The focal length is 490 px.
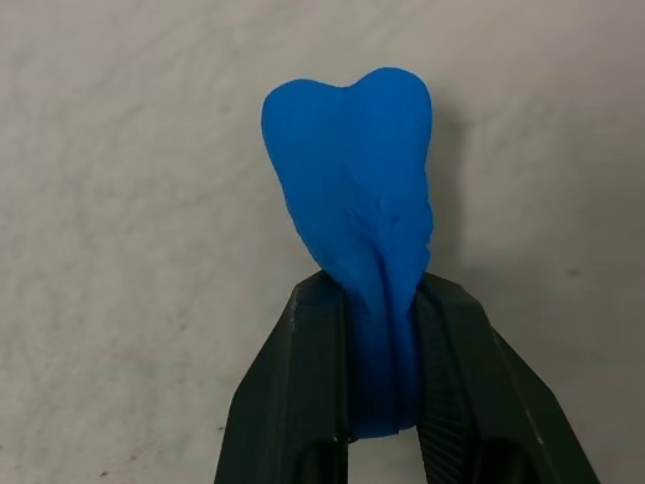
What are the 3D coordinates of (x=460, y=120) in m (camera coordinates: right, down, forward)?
(0.032, -0.029, 0.115)

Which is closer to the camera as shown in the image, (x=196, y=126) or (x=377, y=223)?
(x=377, y=223)

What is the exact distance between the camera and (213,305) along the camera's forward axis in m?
0.122

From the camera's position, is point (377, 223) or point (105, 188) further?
point (105, 188)

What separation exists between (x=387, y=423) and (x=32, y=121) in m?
0.128

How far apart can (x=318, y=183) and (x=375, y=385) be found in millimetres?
37

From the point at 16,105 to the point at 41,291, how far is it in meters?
0.056

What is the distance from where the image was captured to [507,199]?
4.33 inches

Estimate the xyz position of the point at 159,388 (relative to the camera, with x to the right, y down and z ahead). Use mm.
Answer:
(-40, 36, 121)

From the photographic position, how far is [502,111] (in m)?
0.114

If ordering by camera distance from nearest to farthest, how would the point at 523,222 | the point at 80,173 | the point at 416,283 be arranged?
the point at 416,283 < the point at 523,222 < the point at 80,173

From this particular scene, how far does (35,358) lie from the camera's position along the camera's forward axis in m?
0.126

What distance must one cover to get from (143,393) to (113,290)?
0.027 meters

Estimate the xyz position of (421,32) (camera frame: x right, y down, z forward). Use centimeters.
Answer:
(2.5, -5.3, 12.3)

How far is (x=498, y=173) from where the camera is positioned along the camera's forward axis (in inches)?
4.38

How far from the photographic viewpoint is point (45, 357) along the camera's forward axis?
4.94 inches

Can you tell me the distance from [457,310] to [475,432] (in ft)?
0.061

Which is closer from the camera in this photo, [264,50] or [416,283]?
[416,283]

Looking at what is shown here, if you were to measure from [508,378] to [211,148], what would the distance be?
0.094 m

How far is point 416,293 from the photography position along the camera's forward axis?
0.082 meters

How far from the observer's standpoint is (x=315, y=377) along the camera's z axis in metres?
0.064

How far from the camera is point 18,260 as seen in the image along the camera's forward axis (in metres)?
0.131

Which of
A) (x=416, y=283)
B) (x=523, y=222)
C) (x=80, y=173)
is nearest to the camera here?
(x=416, y=283)
